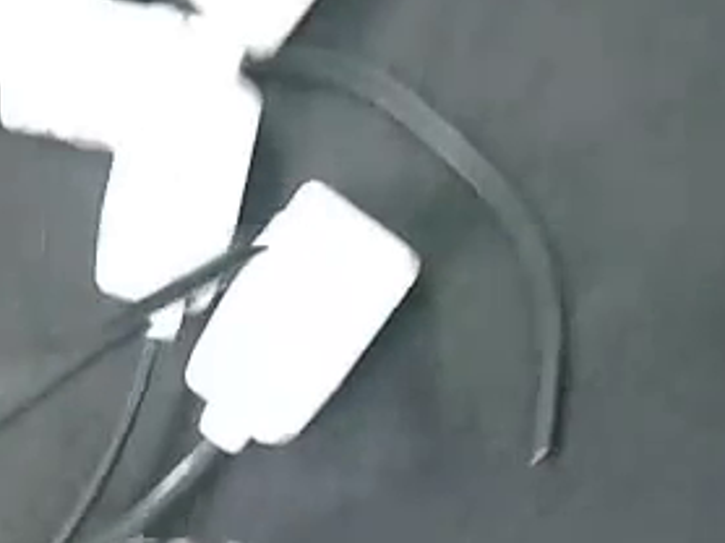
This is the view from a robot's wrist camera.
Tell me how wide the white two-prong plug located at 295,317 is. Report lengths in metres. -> My estimate is 0.033 m.
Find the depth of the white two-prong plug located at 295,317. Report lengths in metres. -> 0.254 m, roughly.
